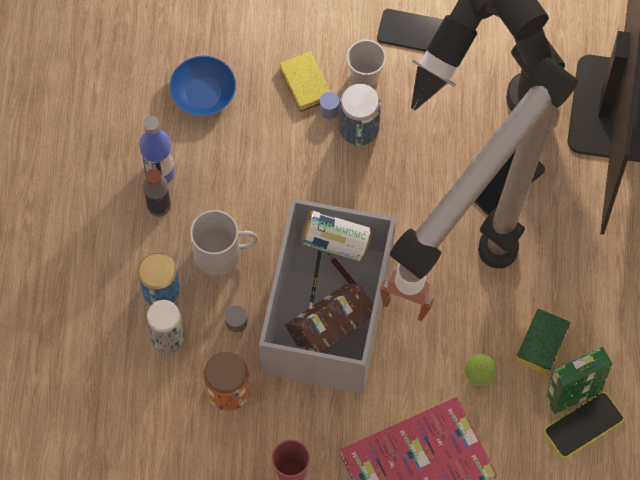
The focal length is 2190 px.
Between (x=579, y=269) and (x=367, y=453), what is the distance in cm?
56.7

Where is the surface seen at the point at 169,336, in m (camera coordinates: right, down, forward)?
(-0.283, 0.182, 4.125)

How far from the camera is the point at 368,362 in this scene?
13.582ft

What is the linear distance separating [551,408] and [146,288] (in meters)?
0.80

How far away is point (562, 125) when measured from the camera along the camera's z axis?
439.8cm

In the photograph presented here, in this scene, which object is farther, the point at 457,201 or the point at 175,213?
the point at 175,213

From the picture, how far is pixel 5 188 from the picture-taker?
171.25 inches

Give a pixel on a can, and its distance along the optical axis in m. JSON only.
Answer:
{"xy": [336, 236], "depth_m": 4.106}

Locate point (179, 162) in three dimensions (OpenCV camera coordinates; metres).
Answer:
(-0.280, -0.154, 4.370)

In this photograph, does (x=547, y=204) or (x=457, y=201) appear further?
(x=547, y=204)

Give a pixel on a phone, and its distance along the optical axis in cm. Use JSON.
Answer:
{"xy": [407, 29], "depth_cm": 447.0}

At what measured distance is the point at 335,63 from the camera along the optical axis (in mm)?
4451

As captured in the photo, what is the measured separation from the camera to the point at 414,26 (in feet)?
14.68

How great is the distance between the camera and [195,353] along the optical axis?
4.22 m

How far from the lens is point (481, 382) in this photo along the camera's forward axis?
4.16m

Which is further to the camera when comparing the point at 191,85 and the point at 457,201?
the point at 191,85

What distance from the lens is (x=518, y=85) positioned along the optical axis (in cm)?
437.2

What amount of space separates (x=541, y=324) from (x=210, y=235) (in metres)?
0.67

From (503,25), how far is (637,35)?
53.2 cm
